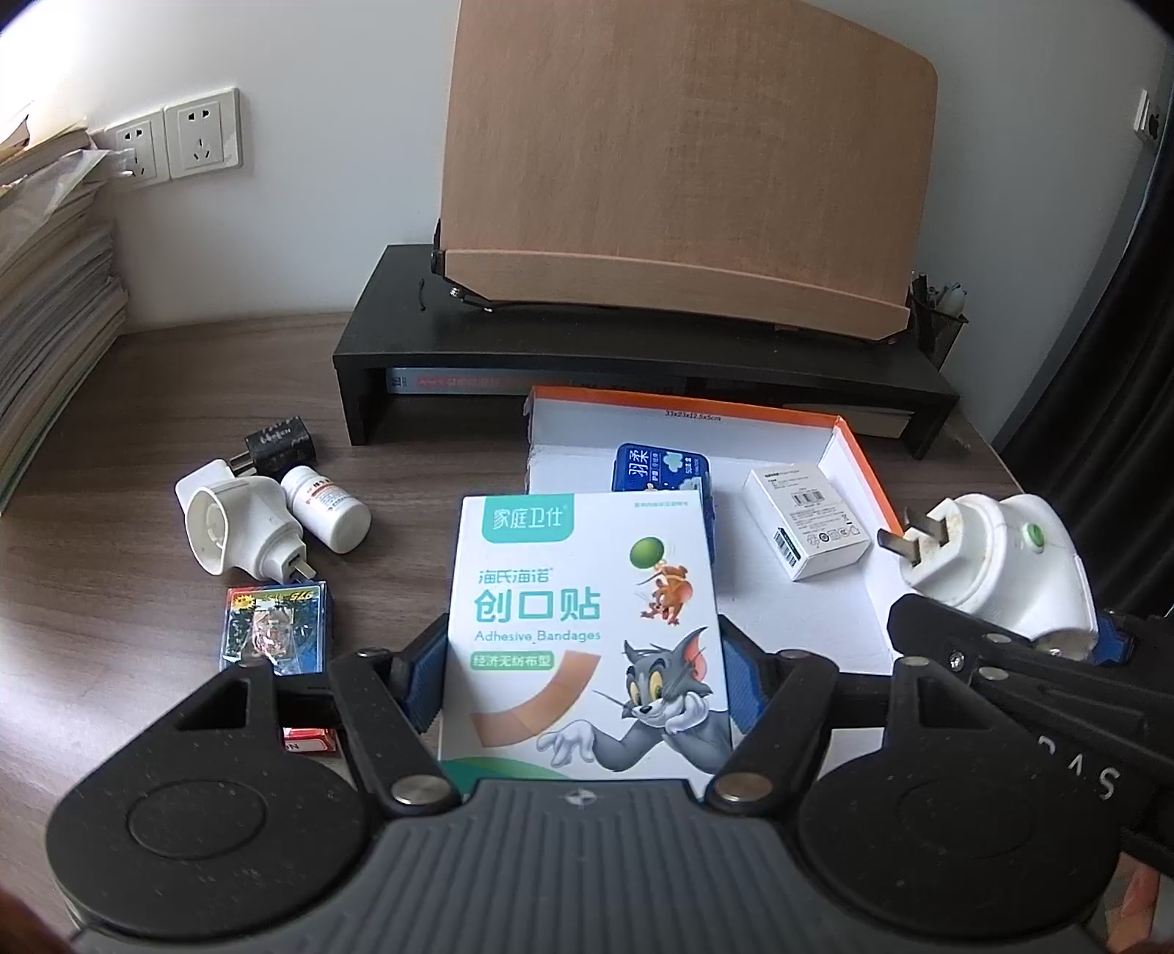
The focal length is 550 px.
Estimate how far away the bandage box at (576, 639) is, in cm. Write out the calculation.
True size ≈ 6.6 cm
Endpoints: (447, 636), (722, 644)
Size in the image = √((722 − 447)² + (644 − 636)²) = 275 px
Depth = focal length × true size / size in the image = 550 × 6.6 / 275 = 13.2 cm
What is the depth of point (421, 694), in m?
0.105
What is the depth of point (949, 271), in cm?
52.4
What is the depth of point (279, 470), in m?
0.325
